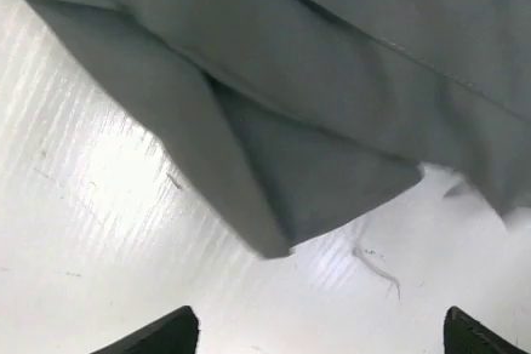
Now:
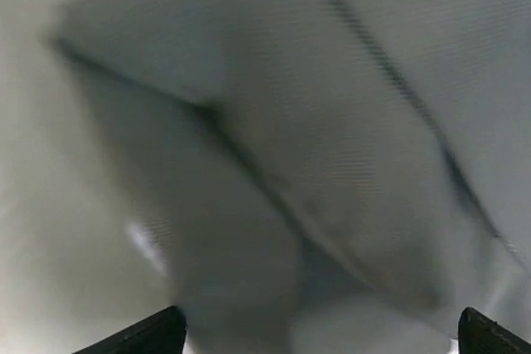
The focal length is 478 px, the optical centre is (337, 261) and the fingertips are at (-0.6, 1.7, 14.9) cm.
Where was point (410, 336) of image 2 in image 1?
[365, 163]
